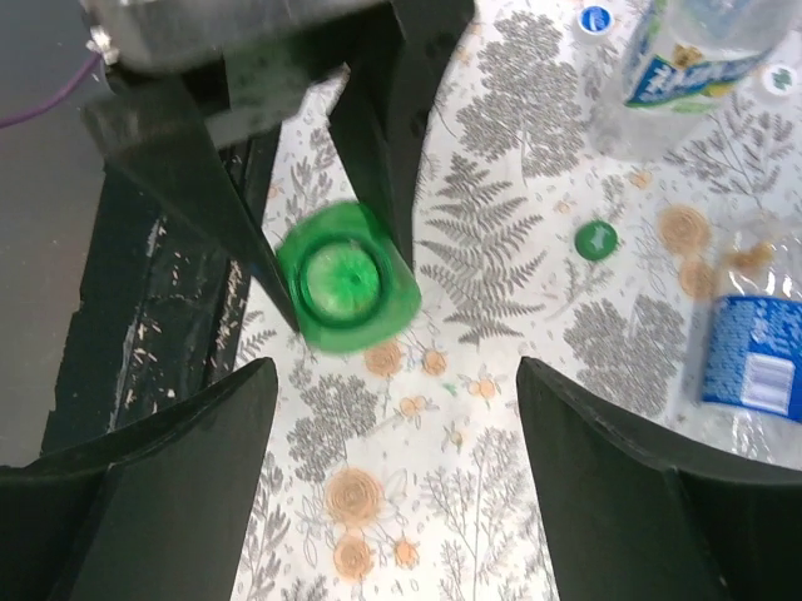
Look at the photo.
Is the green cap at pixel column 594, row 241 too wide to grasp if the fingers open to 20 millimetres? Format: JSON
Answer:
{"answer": true}
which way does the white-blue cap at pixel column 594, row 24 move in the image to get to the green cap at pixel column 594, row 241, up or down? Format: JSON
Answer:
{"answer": "down"}
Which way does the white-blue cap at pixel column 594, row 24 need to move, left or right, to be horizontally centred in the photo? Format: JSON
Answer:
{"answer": "left"}
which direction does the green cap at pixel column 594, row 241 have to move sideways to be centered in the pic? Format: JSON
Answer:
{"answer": "left"}
